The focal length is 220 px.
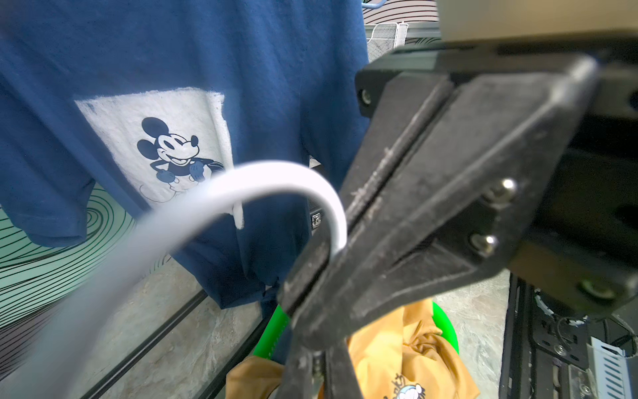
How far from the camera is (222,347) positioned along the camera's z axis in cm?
42.6

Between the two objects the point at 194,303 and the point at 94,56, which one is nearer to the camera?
the point at 94,56

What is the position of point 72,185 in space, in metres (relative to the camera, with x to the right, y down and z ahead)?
(-0.315, -0.023, 0.291)

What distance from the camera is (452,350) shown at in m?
0.291

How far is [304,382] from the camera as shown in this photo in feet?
0.207

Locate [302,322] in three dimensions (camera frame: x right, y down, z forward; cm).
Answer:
(-0.4, 3.2, 6.4)

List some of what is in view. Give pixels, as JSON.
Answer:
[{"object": "white hanger", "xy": [276, 169]}]

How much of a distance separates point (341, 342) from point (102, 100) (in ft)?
1.082

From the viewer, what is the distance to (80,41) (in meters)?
0.210

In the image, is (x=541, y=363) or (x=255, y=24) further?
(x=541, y=363)

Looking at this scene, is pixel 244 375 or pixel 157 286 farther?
pixel 157 286

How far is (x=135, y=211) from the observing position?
31.8 centimetres

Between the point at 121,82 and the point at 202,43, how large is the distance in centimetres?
10.4

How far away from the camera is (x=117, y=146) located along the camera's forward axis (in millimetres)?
277

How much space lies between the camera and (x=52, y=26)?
0.659 feet

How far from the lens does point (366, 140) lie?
0.072 metres

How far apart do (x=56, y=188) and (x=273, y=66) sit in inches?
11.96

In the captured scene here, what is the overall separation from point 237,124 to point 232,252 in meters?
0.253
